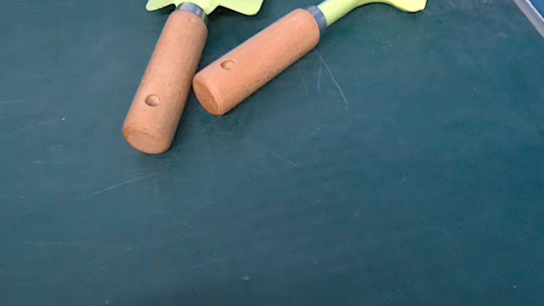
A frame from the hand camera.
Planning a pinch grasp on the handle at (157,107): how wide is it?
Approx. 0.026m.
